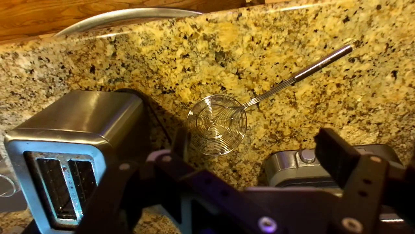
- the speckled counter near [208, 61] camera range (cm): 50.2
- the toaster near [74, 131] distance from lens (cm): 38.8
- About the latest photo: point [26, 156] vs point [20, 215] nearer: point [26, 156]
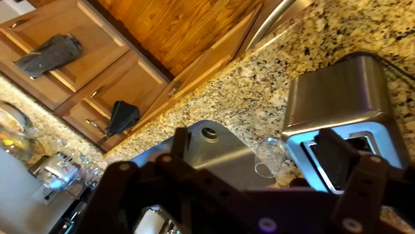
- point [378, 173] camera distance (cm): 10.1
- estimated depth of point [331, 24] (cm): 47.7
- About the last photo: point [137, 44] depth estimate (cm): 185.5
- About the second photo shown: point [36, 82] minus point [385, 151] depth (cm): 90.1
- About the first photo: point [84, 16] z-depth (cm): 131.6
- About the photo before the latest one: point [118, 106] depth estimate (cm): 47.7
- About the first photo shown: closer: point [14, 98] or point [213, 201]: point [213, 201]
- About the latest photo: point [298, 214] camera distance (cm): 8.4
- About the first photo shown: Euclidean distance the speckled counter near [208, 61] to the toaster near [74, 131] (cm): 28.2
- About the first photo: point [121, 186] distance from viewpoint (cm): 9.5
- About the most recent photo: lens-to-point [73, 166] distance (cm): 150.7
